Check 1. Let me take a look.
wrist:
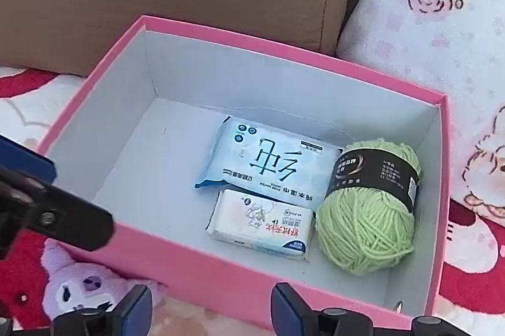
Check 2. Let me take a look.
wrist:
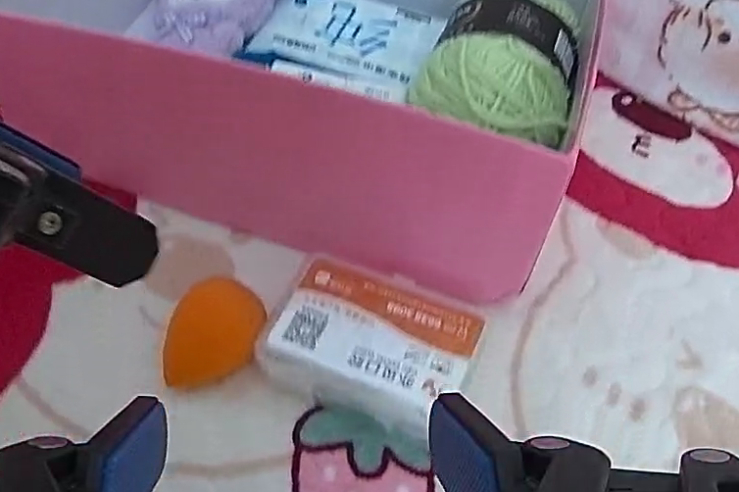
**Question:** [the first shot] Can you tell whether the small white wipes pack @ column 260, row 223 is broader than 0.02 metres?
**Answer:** yes

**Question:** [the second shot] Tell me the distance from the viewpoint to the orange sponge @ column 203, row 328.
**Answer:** about 0.307 metres

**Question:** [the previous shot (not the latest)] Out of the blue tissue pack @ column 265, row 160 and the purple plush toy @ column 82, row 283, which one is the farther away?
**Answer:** the blue tissue pack

